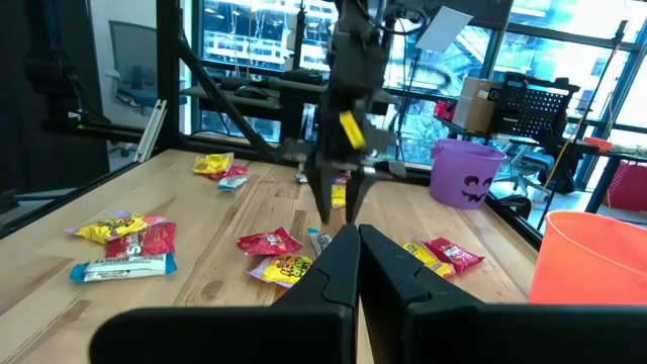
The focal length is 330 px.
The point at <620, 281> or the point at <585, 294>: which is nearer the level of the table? It's the point at <585, 294>.
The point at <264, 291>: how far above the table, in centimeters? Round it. Its height is 0 centimeters.
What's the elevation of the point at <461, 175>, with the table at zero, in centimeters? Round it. Its height is 7 centimeters.
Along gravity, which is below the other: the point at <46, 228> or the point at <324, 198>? It's the point at <46, 228>.
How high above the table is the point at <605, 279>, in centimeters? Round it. Its height is 11 centimeters.
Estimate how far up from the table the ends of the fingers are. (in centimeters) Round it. I'd estimate 19 centimeters.
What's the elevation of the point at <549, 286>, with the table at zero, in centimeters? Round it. It's 6 centimeters up.
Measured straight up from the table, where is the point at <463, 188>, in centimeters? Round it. It's 5 centimeters up.
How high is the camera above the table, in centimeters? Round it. It's 25 centimeters up.
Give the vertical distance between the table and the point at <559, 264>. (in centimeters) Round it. It's 9 centimeters up.
